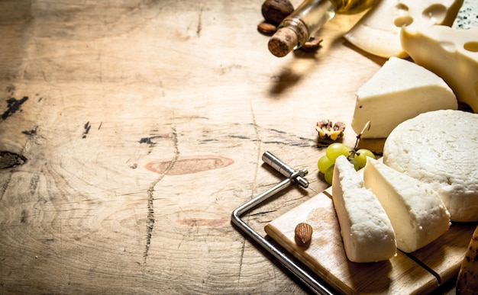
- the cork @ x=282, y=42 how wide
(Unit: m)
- ~0.023 meters.
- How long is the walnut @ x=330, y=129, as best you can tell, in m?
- ~0.025 meters.
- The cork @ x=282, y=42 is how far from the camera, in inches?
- ~31.2 inches.
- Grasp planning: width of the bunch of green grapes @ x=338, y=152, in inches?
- ~1.8 inches.
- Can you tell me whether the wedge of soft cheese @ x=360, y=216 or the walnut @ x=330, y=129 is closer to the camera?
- The wedge of soft cheese.
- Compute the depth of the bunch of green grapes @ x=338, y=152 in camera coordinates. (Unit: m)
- ~0.684 meters.
